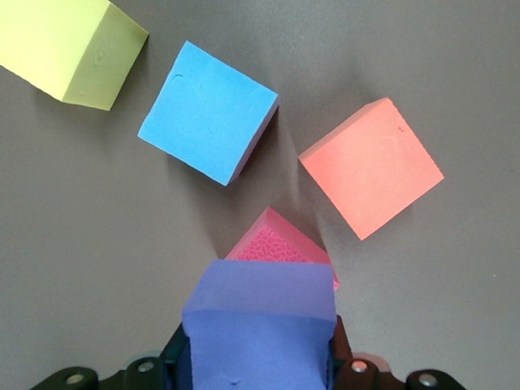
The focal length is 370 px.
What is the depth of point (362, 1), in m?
0.26
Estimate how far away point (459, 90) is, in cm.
26.7
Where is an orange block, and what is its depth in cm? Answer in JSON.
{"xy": [373, 167], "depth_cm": 21.6}
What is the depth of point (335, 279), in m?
0.24
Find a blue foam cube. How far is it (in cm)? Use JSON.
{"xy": [260, 318], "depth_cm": 13.2}
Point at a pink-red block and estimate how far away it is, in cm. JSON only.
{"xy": [273, 239], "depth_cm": 22.2}
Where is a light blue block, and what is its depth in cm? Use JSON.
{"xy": [209, 117], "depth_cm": 21.2}
